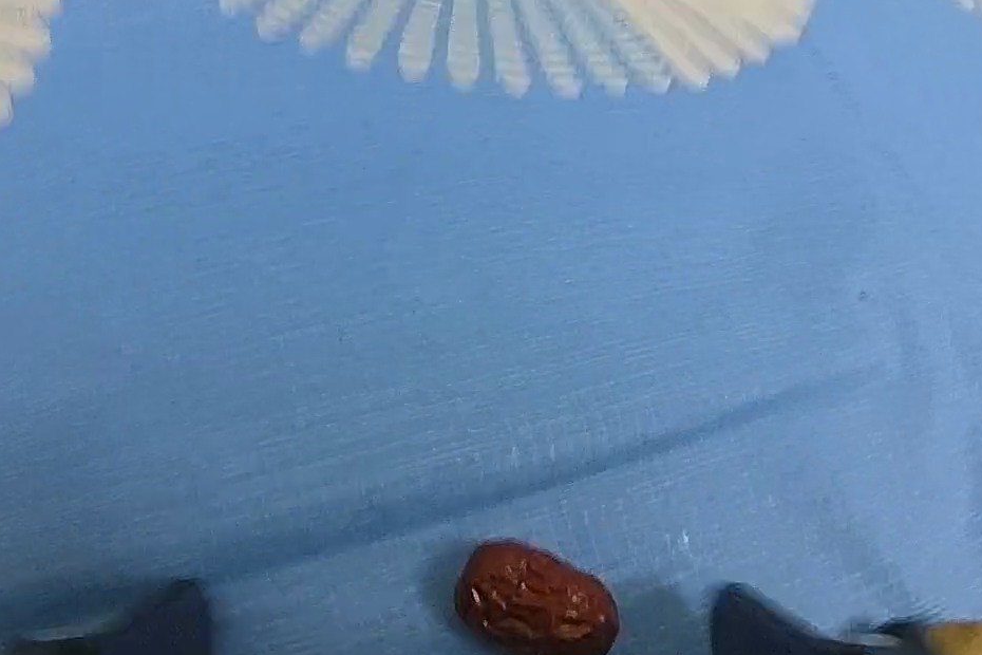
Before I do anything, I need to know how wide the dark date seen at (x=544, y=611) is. 21 mm
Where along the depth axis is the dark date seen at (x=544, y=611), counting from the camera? 145 mm
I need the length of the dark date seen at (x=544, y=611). 33 mm
